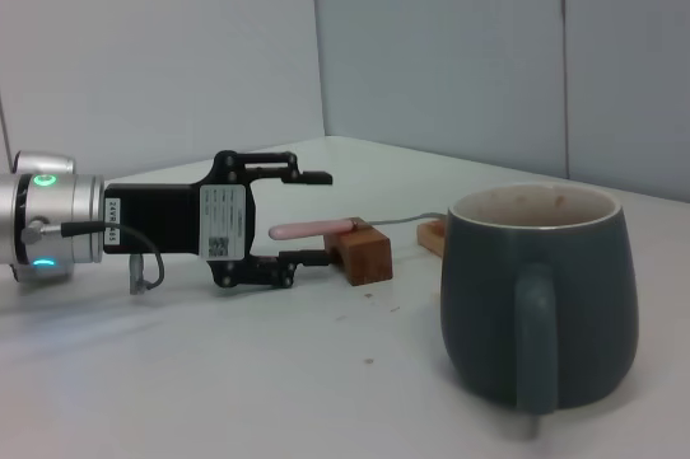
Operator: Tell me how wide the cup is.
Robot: 8.6 centimetres, roughly.
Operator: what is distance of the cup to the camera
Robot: I'd estimate 31.0 centimetres.
